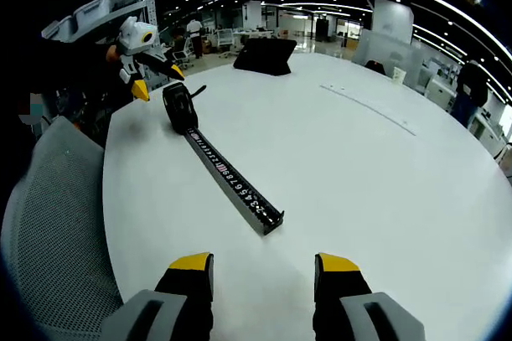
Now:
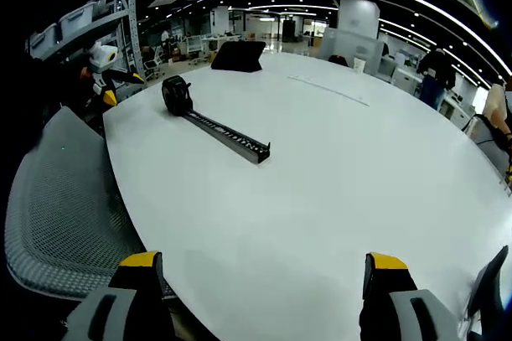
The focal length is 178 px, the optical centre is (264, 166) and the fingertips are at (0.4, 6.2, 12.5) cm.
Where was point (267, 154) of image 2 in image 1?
[278, 223]
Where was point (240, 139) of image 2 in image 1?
[244, 191]
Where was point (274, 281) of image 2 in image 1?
out of view
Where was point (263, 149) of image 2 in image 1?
[274, 216]
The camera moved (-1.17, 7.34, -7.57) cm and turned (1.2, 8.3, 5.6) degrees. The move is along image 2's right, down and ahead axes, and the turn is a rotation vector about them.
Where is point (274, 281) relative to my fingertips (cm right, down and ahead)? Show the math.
In image 1: out of view, so can't triangulate
Depth by eye ~ 14.1 cm
Right of the camera ~ 1.0 cm
Down from the camera ~ 10.7 cm
From the fingertips = (right, down, depth) - fingertips = (1.0, 10.7, 14.1) - (0.4, 6.2, 12.5) = (0.6, 4.5, 1.6) cm
Between the fingers? no
